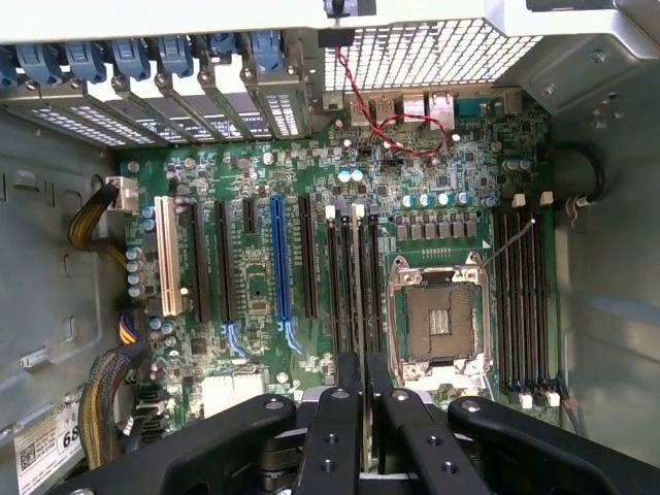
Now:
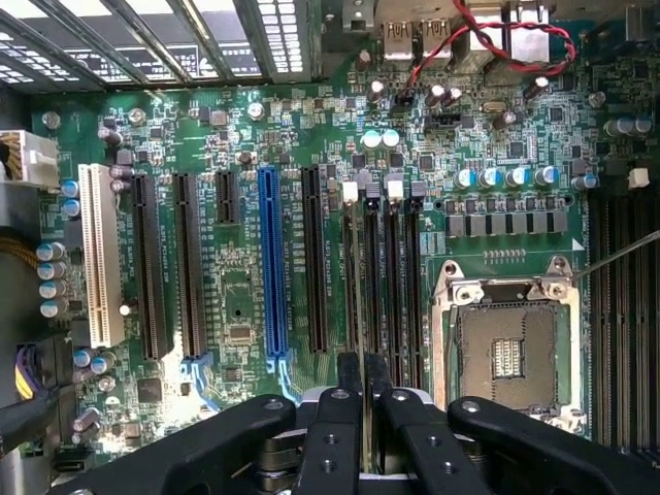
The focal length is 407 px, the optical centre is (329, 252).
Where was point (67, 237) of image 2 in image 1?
[144, 244]
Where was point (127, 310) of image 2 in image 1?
[186, 291]
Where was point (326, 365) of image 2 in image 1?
[317, 328]
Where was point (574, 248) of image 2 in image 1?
[484, 246]
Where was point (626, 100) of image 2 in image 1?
[516, 146]
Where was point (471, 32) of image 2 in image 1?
[405, 110]
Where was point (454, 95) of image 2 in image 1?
[399, 146]
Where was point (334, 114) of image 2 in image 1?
[320, 160]
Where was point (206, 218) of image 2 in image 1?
[236, 229]
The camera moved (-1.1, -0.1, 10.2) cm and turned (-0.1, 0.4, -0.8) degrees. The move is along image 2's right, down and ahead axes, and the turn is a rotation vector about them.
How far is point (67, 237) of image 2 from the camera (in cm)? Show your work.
Same point in image 1: (144, 244)
Lens distortion: small
Corrected for the turn = (144, 244) rotated by (0.1, -0.4, 0.8) degrees = (141, 241)
Disparity in x = 141 - 67 = 74 px
Pixels from centre = 141 - 329 = -188 px
Depth = (focal length × move right - pixels from centre × move ahead) / disparity = (407 × (-1.1) - (-188) × 10.2) / 74 = (-447.7 - (-1917.6)) / 74 = 1469.9 / 74 = 19.9 cm
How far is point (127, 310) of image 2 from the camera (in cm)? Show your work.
Same point in image 1: (186, 291)
Lens distortion: small
Corrected for the turn = (186, 291) rotated by (0.1, -0.4, 0.8) degrees = (182, 288)
Disparity in x = 182 - 127 = 55 px
Pixels from centre = 182 - 329 = -147 px
Depth = (focal length × move right - pixels from centre × move ahead) / disparity = (407 × (-1.1) - (-147) × 10.2) / 55 = (-447.7 - (-1499.4)) / 55 = 1051.7 / 55 = 19.1 cm
